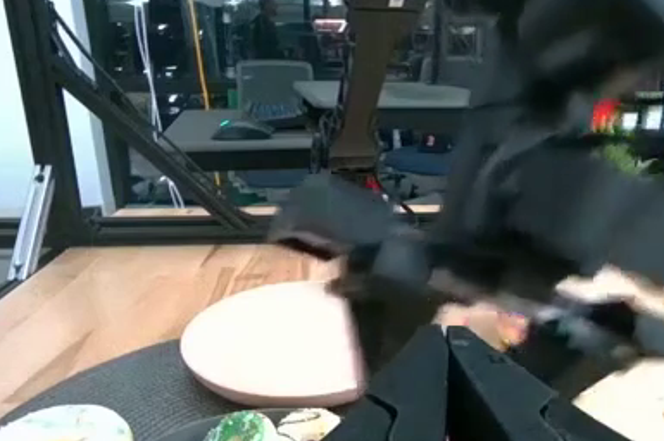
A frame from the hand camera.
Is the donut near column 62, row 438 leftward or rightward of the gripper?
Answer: Left.
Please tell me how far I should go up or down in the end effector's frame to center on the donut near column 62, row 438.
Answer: 0.164 meters down.
